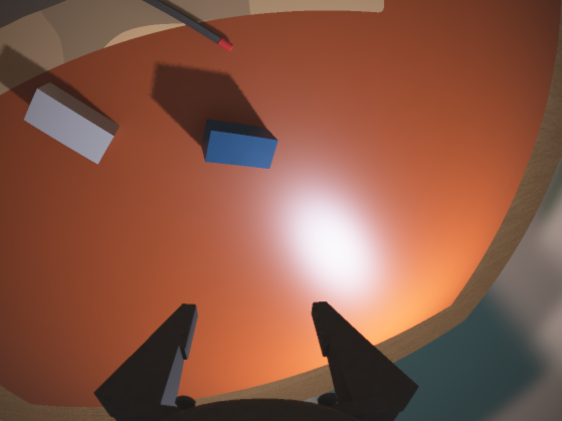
Comparing the block near (238, 144) with the block near (70, 122), the fingertips are nearer to the block near (238, 144).
In camera coordinates, the pencil has a depth of 20.0 cm.
In the wrist camera view, aligning the jaws with the pencil takes a move of 7.5 cm left and 18.2 cm up.
To be level with the point at (316, 64), the gripper must still advance 20.8 cm.
